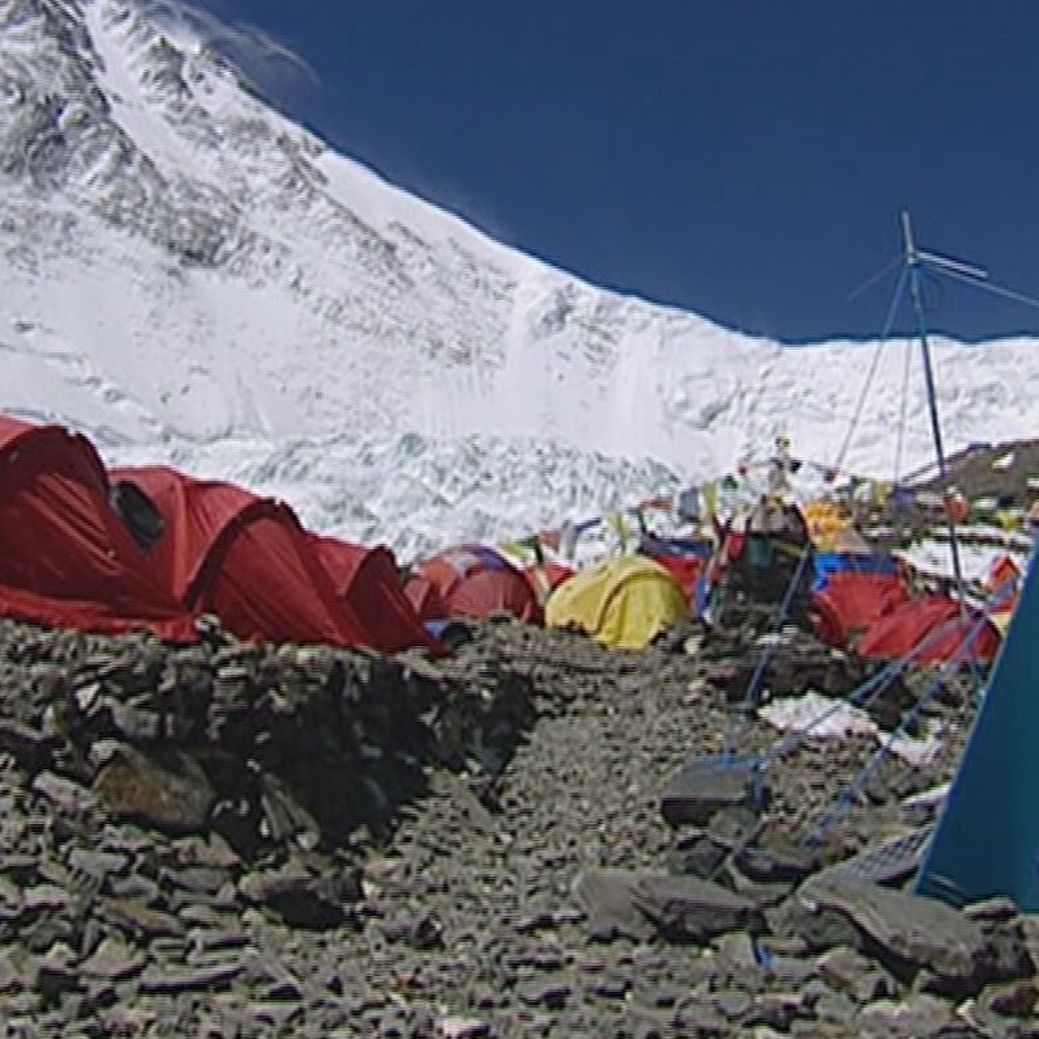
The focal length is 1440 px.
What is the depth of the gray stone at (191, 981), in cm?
553.9
